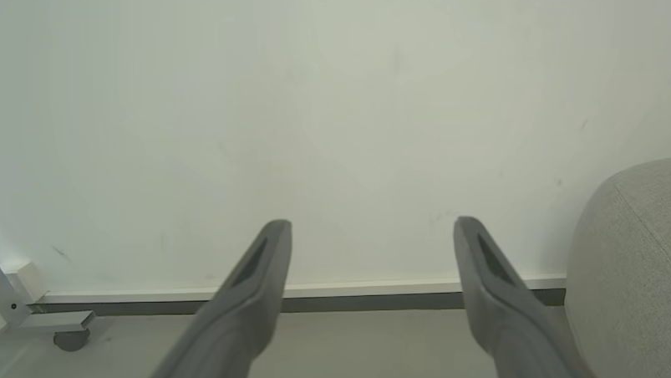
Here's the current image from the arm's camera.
Question: How far does point (483,21) lie from the point of view of this shot?
Answer: Approx. 55.3 cm

Question: How far does point (222,182) lie from the point of view of this shot?
Answer: Approx. 75.9 cm

Question: How far does point (80,232) lie from the point of view of this shot?
Answer: Approx. 88.2 cm

Question: How far does point (216,234) lie from the point of view of this shot?
Answer: Approx. 81.0 cm

